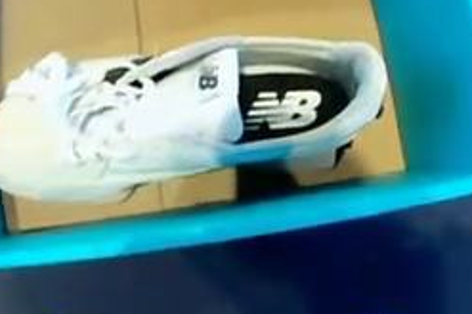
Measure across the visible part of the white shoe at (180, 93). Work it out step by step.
Real span ≈ 7.2 cm
Edges: (176, 50), (188, 174)
Span in the image = √((188 - 176)² + (174 - 50)²) = 125 px
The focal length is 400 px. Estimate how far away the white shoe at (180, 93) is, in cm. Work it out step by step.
Distance = focal length × real span / span in the image = 400 × 7.2 / 125 = 23.0 cm
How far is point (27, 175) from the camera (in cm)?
25.8
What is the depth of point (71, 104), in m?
0.242
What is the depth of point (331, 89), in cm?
27.9
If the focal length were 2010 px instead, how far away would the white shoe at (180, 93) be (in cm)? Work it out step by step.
Distance = focal length × real span / span in the image = 2010 × 7.2 / 125 = 115.8 cm
